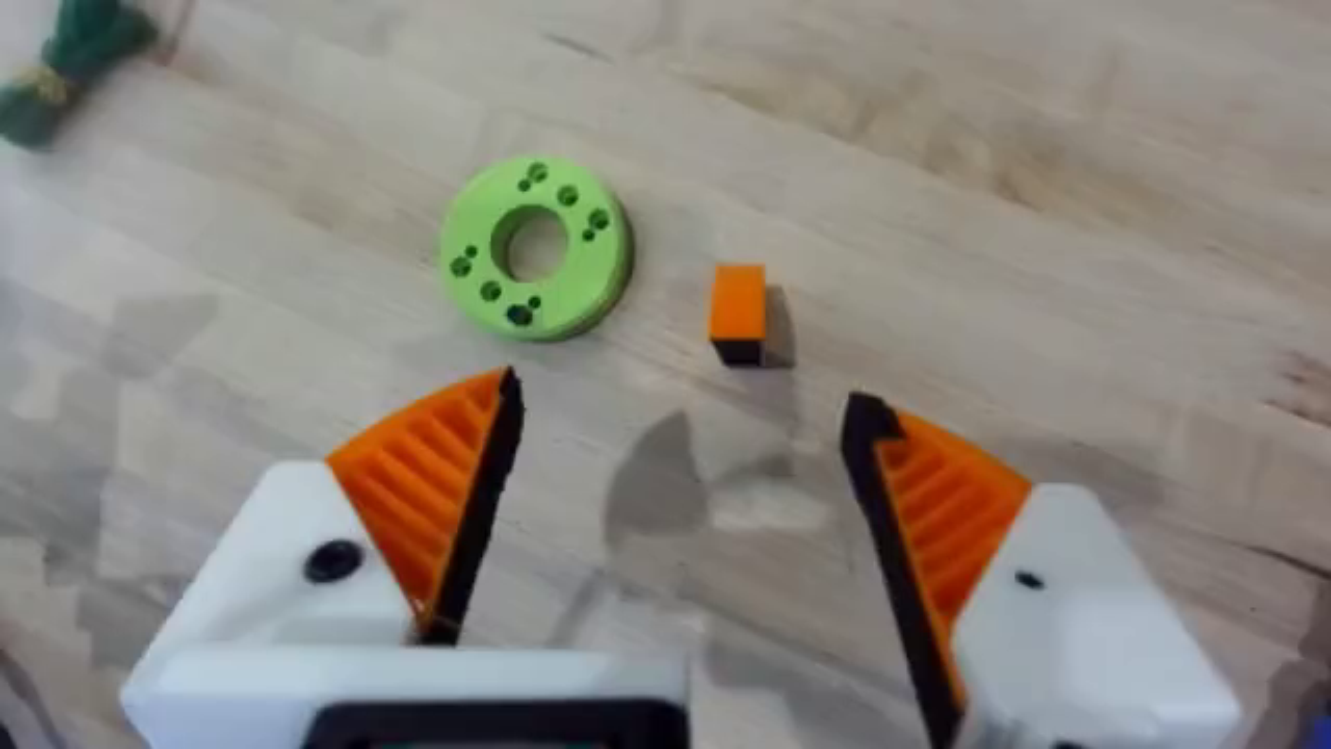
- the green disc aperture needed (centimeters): 9.0
